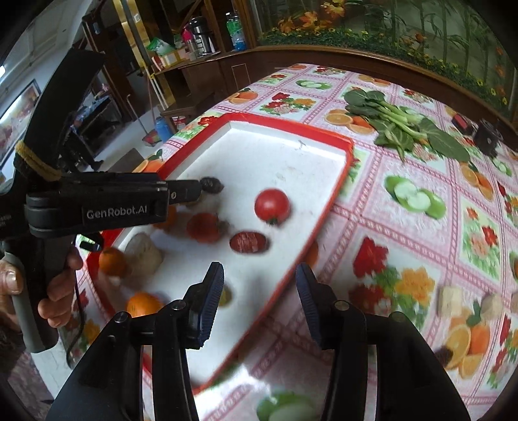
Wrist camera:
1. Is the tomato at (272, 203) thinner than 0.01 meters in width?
no
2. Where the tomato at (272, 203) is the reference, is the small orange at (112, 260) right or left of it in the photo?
left
